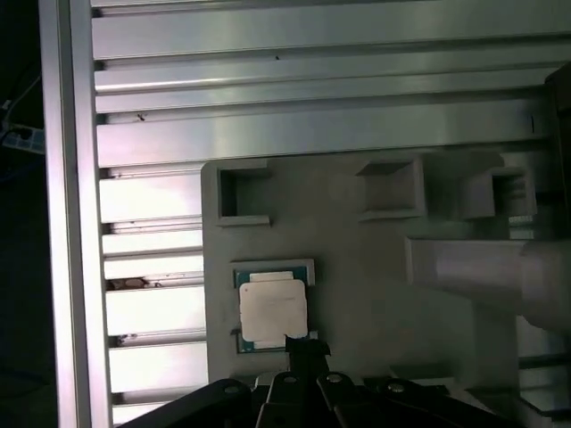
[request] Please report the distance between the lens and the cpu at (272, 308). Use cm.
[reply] 22.9
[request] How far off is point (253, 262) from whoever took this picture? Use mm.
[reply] 234
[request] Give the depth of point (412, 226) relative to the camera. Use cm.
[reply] 24.9
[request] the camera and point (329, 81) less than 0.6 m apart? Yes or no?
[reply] Yes.
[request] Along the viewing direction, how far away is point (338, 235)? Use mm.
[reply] 247
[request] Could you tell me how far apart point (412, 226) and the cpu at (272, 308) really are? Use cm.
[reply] 11.3
